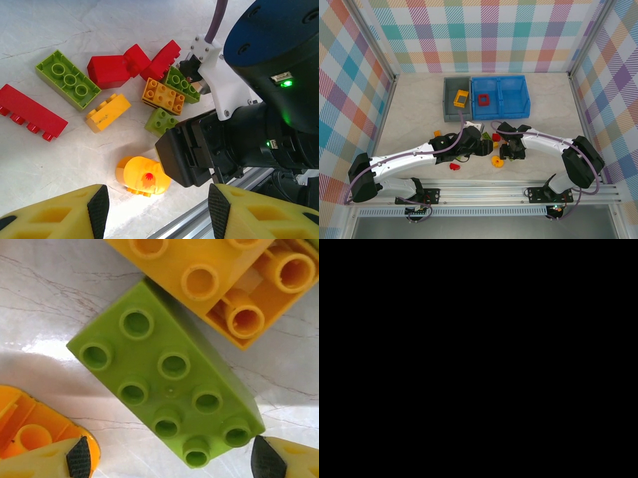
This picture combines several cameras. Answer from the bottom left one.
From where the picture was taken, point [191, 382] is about 84 mm away.
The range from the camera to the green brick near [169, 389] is 85 mm.
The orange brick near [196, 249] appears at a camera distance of 67 mm.
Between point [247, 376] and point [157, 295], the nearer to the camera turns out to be point [157, 295].
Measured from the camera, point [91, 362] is 82 mm away.
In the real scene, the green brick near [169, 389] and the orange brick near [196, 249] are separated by 41 mm, point to point.
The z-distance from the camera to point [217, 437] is 93 mm.
